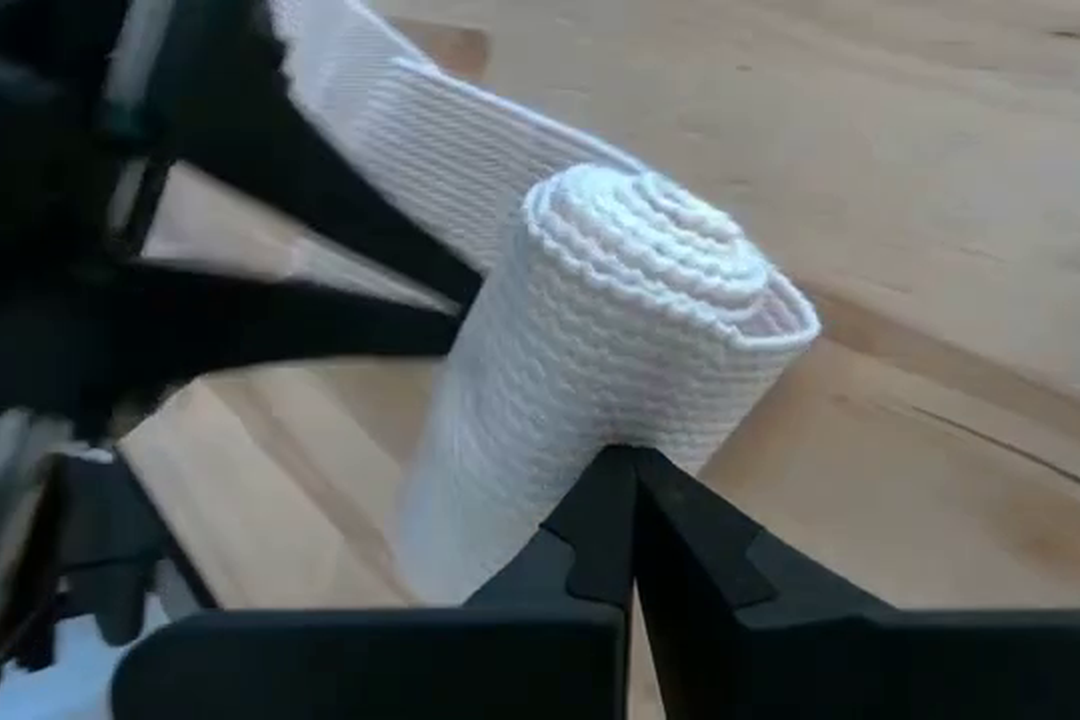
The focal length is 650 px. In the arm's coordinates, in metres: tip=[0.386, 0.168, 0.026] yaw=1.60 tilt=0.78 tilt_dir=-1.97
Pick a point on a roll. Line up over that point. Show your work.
Roll: pixel (637, 329)
Spot straight below the gripper: (734, 443)
Error right in the image ≈ 0.008 m, after correcting for the viewing angle (in raw pixels, the point is left of the landing spot)
Error up in the image ≈ 0.024 m
Image right, in the arm's axes = (cos(yaw), sin(yaw)) = (cos(1.60), sin(1.60)) = (-0.029, 1.000)
Image up, in the arm's axes = (-sin(yaw), cos(yaw)) = (-1.000, -0.029)
Move = error right × image right + error up × image up = 0.008 × (-0.029, 1.000) + 0.024 × (-1.000, -0.029) = (-0.024, 0.007) m
Goal = tip + move = (0.386, 0.168) + (-0.024, 0.007) = (0.362, 0.175) m
Distance to move = √((-0.024)² + 0.007²) = 0.025 m
Lined up before moving (within 0.02 m)? 0.025 ≥ 0.02, so no
